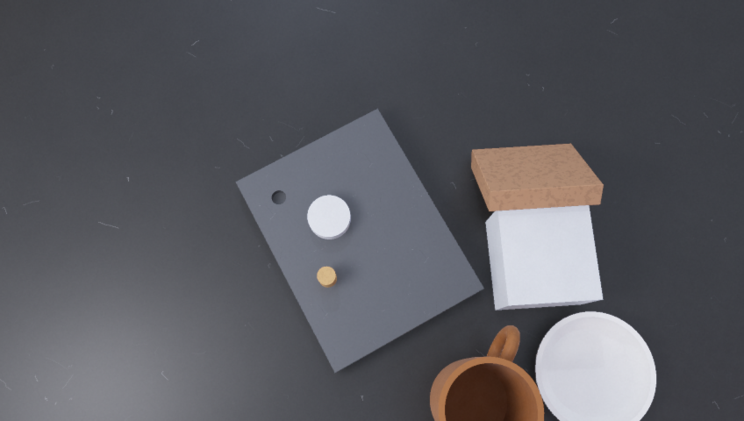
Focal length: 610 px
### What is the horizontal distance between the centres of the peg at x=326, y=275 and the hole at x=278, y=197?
0.08 metres.

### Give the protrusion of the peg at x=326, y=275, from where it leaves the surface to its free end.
0.02 metres.

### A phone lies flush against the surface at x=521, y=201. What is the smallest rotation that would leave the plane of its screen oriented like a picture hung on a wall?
46 deg.

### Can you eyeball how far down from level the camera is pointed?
77 deg.

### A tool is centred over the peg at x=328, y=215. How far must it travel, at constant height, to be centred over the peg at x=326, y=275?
0.05 metres.

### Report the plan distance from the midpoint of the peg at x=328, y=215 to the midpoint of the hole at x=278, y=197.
0.05 metres.

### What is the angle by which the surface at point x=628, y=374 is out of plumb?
88 deg.

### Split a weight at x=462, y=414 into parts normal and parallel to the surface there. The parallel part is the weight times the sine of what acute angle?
0 deg.

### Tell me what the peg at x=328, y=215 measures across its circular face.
0.04 metres.

